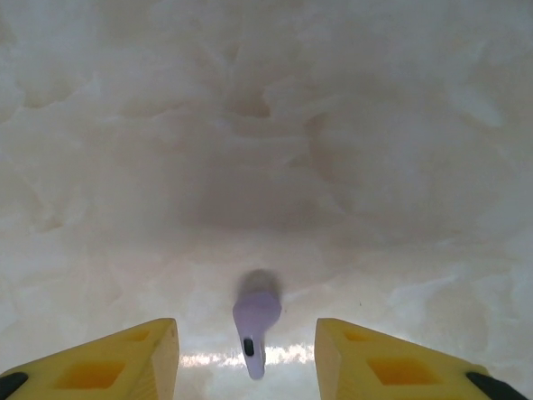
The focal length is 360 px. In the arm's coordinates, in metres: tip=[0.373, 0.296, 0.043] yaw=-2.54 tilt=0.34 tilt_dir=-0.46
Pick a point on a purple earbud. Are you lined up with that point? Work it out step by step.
Purple earbud: pixel (255, 322)
Spot straight below the gripper: (259, 296)
Gap right in the image: about -0.001 m
Gap up in the image: about -0.008 m
Image right, in the arm's axes = (cos(yaw), sin(yaw)) = (cos(-2.54), sin(-2.54)) = (-0.824, -0.566)
Image up, in the arm's axes = (-sin(yaw), cos(yaw)) = (0.566, -0.824)
Move = gap right * image right + gap up * image up = -0.001 * (-0.824, -0.566) + (-0.008) * (0.566, -0.824) = (-0.004, 0.007) m
Goal = tip + move = (0.373, 0.296) + (-0.004, 0.007) = (0.369, 0.303) m
Distance to move = sqrt((-0.004)^2 + 0.007^2) = 0.008 m
Lined up (within 0.02 m)? 0.008 < 0.02, so yes
